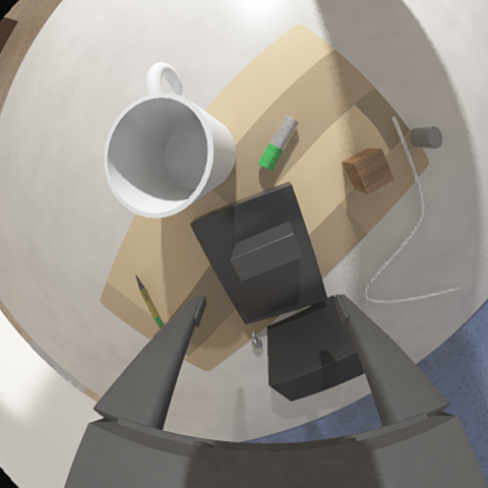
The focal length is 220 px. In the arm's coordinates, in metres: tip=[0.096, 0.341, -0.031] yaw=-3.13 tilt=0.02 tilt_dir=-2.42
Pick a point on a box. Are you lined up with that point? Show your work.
Box: pixel (275, 284)
Spot straight below the gripper: (268, 260)
Error right in the image ~ 0.008 m
Error up in the image ~ -0.042 m
Image right, in the arm's axes = (cos(yaw), sin(yaw)) = (cos(-3.13), sin(-3.13)) = (-1.000, -0.012)
Image up, in the arm's axes = (-sin(yaw), cos(yaw)) = (0.012, -1.000)
Move = error right * image right + error up * image up = 0.008 * (-1.000, -0.012) + (-0.042) * (0.012, -1.000) = (-0.009, 0.042) m
New position = tip + move = (0.096, 0.341) + (-0.009, 0.042) = (0.087, 0.383) m
Distance to move = sqrt((-0.009)**2 + 0.042**2) = 0.043 m
Lined up (within 0.02 m)? 0.043 >= 0.02, so no
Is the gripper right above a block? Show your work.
Block: pixel (265, 251)
Spot straight below the gripper: (268, 260)
Error right in the image ~ -0.002 m
Error up in the image ~ 0.008 m
Image right, in the arm's axes = (cos(yaw), sin(yaw)) = (cos(-3.13), sin(-3.13)) = (-1.000, -0.012)
Image up, in the arm's axes = (-sin(yaw), cos(yaw)) = (0.012, -1.000)
Move = error right * image right + error up * image up = -0.002 * (-1.000, -0.012) + 0.008 * (0.012, -1.000) = (0.002, -0.008) m
New position = tip + move = (0.096, 0.341) + (0.002, -0.008) = (0.098, 0.333) m
Distance to move = sqrt(0.002**2 + (-0.008)**2) = 0.008 m
Lined up (within 0.02 m)? 0.008 < 0.02, so yes
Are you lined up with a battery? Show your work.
Battery: pixel (278, 142)
Spot straight below the gripper: (268, 260)
Error right in the image ~ 0.008 m
Error up in the image ~ 0.090 m
Image right, in the arm's axes = (cos(yaw), sin(yaw)) = (cos(-3.13), sin(-3.13)) = (-1.000, -0.012)
Image up, in the arm's axes = (-sin(yaw), cos(yaw)) = (0.012, -1.000)
Move = error right * image right + error up * image up = 0.008 * (-1.000, -0.012) + 0.090 * (0.012, -1.000) = (-0.007, -0.090) m
New position = tip + move = (0.096, 0.341) + (-0.007, -0.090) = (0.089, 0.251) m
Distance to move = sqrt((-0.007)**2 + (-0.090)**2) = 0.090 m
Lined up (within 0.02 m)? 0.090 >= 0.02, so no
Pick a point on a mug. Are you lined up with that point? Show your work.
Mug: pixel (166, 149)
Spot straight below the gripper: (268, 260)
Error right in the image ~ -0.096 m
Error up in the image ~ 0.090 m
Image right, in the arm's axes = (cos(yaw), sin(yaw)) = (cos(-3.13), sin(-3.13)) = (-1.000, -0.012)
Image up, in the arm's axes = (-sin(yaw), cos(yaw)) = (0.012, -1.000)
Move = error right * image right + error up * image up = -0.096 * (-1.000, -0.012) + 0.090 * (0.012, -1.000) = (0.097, -0.089) m
New position = tip + move = (0.096, 0.341) + (0.097, -0.089) = (0.193, 0.252) m
Distance to move = sqrt(0.097**2 + (-0.089)**2) = 0.132 m
Lined up (within 0.02 m)? 0.132 >= 0.02, so no
